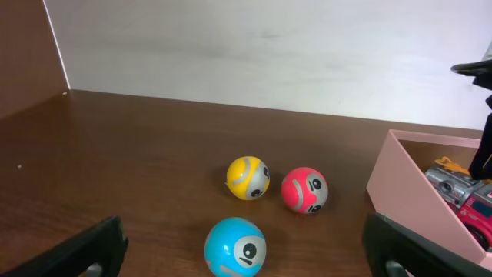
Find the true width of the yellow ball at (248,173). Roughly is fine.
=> roughly 6 cm
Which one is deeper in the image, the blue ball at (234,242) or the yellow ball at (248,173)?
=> the yellow ball
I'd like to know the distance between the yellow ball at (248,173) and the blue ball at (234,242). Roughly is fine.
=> roughly 11 cm
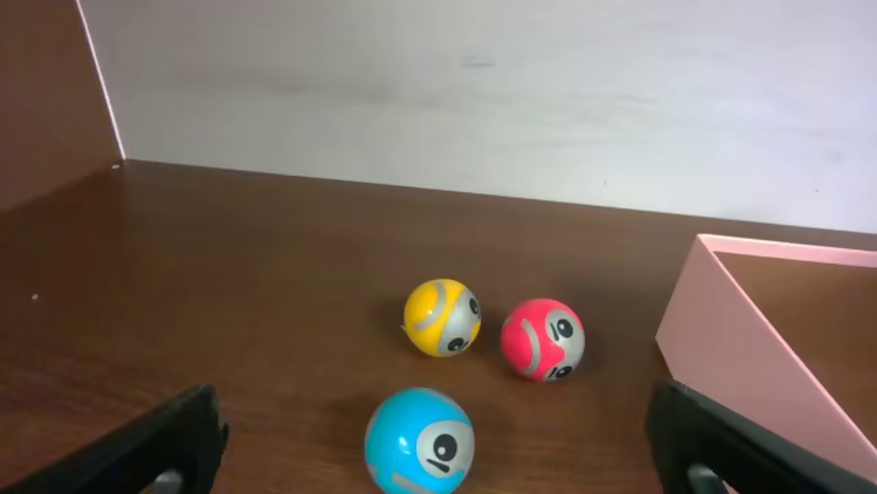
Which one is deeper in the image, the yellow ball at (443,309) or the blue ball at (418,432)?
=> the yellow ball
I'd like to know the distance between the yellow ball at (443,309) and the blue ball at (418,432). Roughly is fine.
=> roughly 11 cm
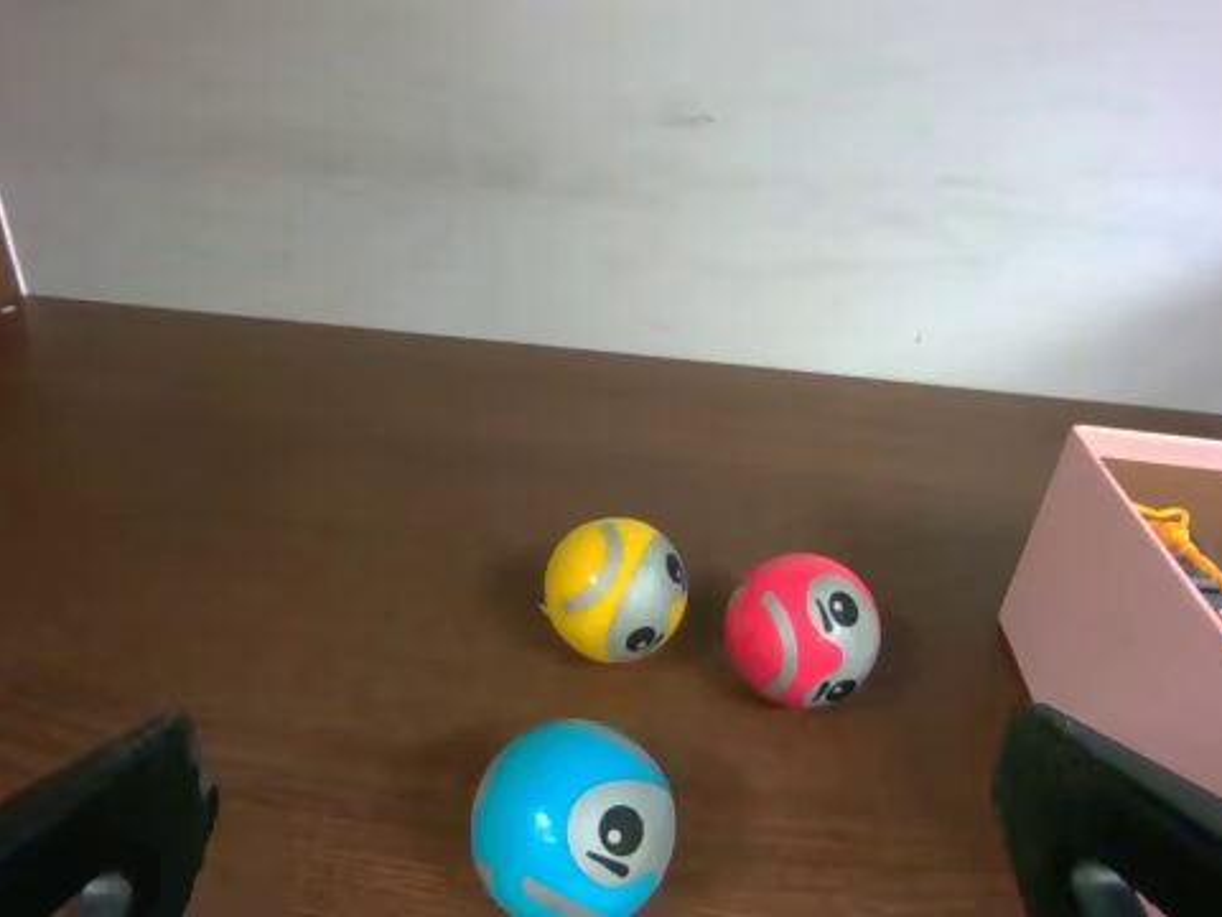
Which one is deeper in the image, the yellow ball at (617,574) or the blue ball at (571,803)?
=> the yellow ball
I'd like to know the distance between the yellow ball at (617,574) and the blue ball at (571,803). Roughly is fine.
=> roughly 11 cm
